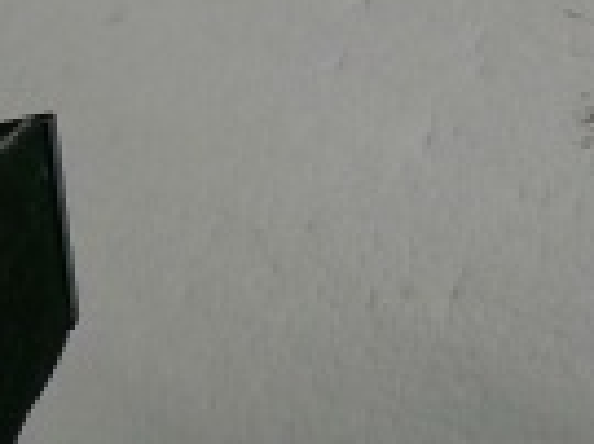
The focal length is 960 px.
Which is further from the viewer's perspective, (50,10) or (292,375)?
(50,10)

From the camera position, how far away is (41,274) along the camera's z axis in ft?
0.314

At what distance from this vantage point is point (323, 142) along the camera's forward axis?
0.180m

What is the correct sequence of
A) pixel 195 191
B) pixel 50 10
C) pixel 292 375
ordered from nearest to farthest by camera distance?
pixel 292 375
pixel 195 191
pixel 50 10

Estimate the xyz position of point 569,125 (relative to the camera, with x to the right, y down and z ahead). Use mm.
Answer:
(50, -18, 172)

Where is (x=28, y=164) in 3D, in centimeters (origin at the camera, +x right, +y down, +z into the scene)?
(-2.5, -0.6, 9.2)

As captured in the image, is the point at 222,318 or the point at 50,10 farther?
the point at 50,10

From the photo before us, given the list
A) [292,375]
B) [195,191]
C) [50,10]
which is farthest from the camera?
[50,10]

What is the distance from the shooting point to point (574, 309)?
0.151m

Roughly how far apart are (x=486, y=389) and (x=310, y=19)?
0.299 feet

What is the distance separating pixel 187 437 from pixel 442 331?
0.139 feet

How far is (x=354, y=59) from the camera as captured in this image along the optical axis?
19.1 cm

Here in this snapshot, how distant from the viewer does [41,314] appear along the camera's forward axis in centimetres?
9.6

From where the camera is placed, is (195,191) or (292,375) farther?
(195,191)

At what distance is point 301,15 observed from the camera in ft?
0.665

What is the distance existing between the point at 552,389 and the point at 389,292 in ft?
0.100

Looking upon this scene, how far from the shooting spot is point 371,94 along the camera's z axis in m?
0.185

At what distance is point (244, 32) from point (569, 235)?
0.083 m

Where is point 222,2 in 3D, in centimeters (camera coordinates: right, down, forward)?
(-1.6, -4.9, 20.9)

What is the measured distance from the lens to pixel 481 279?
157 millimetres

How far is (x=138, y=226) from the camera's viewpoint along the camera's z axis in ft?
0.580

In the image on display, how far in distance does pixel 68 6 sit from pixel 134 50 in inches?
0.97

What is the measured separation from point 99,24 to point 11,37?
0.020 metres
